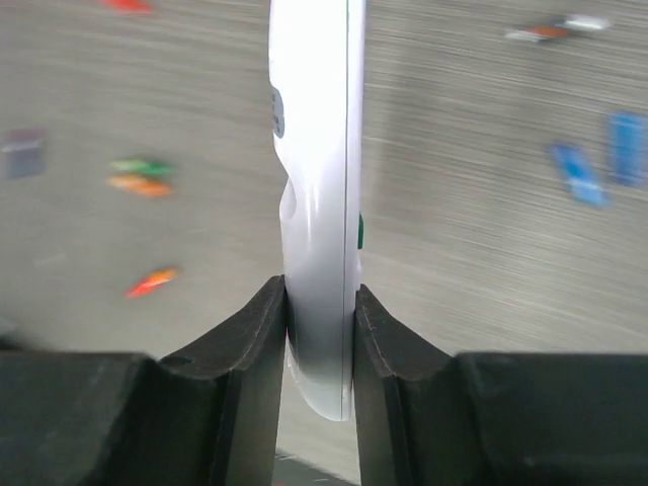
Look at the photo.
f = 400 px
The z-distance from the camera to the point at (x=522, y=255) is 271 mm.
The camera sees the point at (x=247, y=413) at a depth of 70 mm.
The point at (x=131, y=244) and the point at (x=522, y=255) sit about 324 mm from each other.
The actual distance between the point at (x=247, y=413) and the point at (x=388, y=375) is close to 26 mm.
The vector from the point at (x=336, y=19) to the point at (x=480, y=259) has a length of 231 mm.
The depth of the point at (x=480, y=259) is 279 mm.
